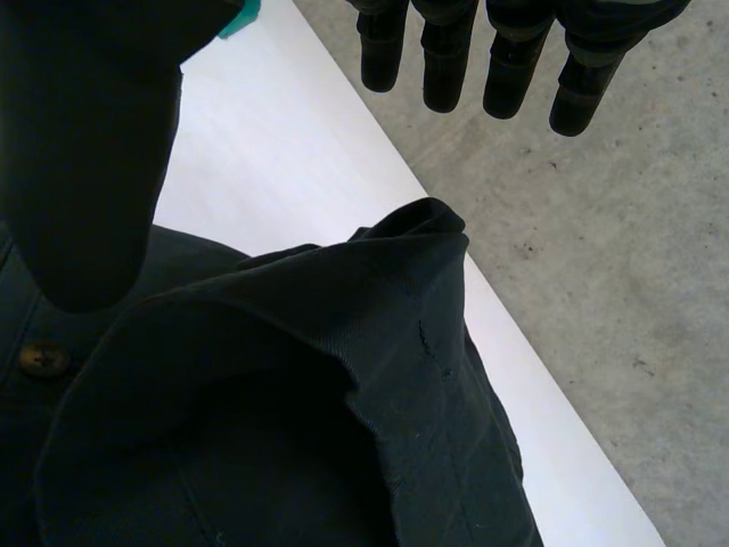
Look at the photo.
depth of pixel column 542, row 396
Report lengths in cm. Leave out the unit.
58.5

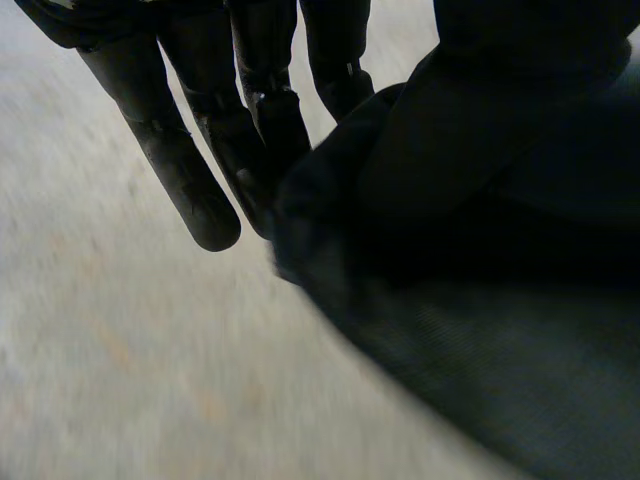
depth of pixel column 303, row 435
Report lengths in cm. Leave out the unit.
47.0

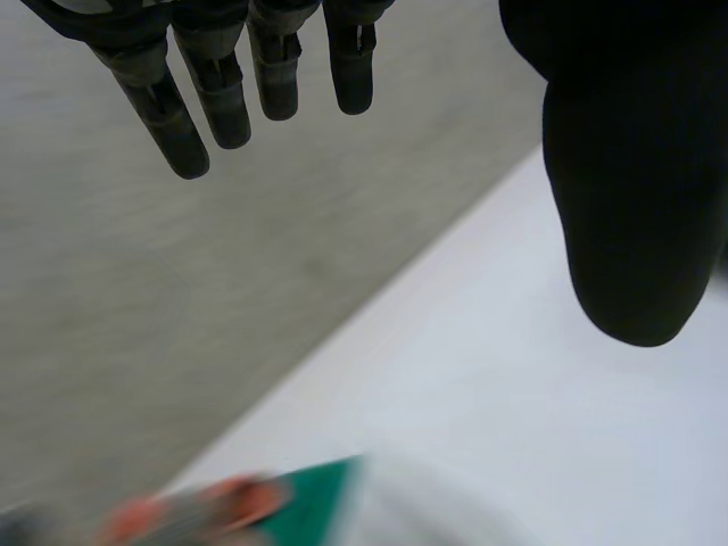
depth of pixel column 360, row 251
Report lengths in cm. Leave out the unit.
73.8

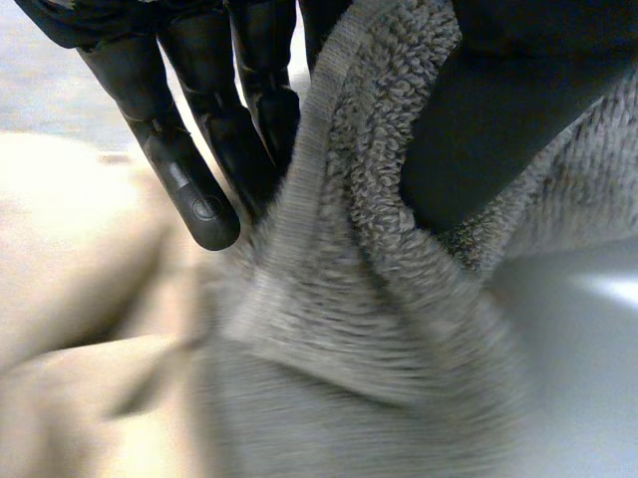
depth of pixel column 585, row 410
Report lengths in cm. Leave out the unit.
14.1

